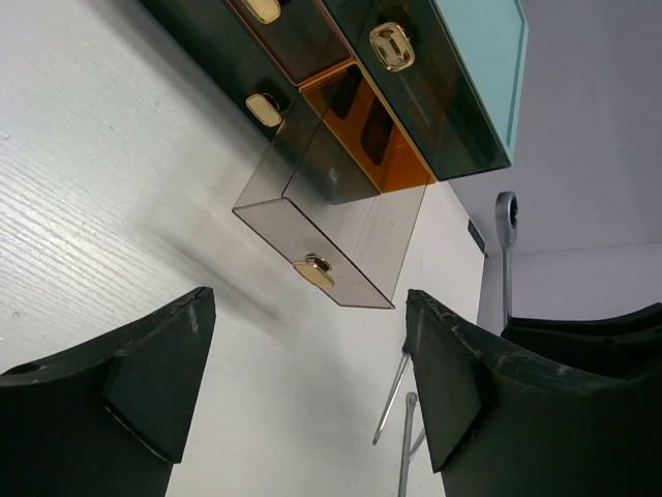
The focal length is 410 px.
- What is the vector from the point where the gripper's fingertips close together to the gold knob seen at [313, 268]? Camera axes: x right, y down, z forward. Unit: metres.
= (-0.002, -0.004, 0.180)
